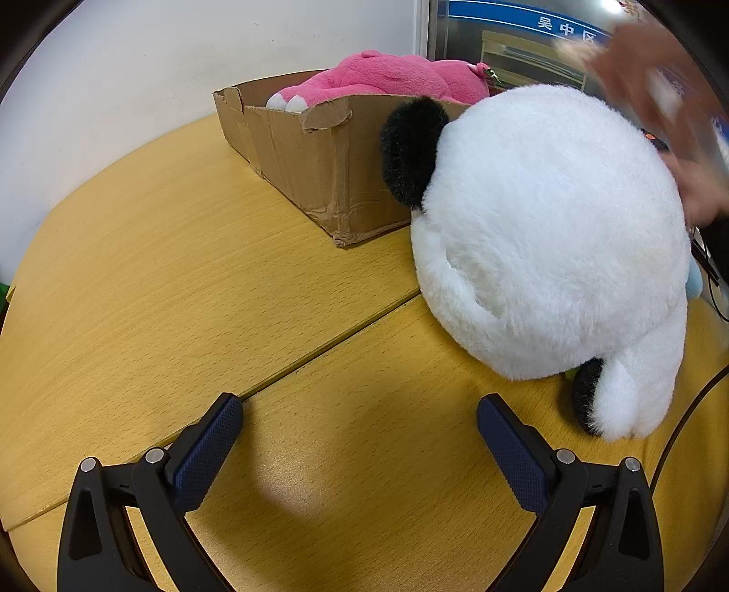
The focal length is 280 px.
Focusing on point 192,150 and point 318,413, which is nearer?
point 318,413

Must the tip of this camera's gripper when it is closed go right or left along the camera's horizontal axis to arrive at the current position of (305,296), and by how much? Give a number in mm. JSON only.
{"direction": "left", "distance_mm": 28}

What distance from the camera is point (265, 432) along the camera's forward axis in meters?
0.103

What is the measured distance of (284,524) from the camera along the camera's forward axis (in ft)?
0.265

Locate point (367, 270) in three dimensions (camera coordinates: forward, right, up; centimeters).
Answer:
(15.6, 0.4, 2.5)

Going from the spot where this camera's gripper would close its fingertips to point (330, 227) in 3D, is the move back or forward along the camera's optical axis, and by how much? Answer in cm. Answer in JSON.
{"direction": "forward", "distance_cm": 3.0}

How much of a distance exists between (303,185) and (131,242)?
6.89 inches

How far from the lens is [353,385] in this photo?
116mm

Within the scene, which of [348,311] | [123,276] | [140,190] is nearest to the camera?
[348,311]

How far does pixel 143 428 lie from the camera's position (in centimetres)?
9.8

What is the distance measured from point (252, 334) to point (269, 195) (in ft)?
0.450

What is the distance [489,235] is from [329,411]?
0.089 meters

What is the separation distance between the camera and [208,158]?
291 mm

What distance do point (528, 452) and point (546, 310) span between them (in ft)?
0.140

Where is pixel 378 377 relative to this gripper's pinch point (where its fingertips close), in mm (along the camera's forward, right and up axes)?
(-12, 8, 8)

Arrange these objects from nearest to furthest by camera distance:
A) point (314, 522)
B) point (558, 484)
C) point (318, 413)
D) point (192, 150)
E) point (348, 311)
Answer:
point (558, 484), point (314, 522), point (318, 413), point (348, 311), point (192, 150)

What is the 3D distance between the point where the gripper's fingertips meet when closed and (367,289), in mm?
51

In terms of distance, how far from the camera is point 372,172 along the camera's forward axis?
132 millimetres

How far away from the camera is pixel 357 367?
0.398 ft

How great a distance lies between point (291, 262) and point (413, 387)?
9.8cm

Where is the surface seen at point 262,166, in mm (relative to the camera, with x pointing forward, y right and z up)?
(213, -86, 131)

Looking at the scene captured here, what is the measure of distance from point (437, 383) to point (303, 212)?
0.149 metres

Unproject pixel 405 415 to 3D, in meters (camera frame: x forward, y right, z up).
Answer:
(0.108, 0.018, -0.041)

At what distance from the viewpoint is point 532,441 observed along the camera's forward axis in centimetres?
6.9

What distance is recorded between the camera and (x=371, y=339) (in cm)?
12.9

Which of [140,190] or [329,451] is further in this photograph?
[140,190]
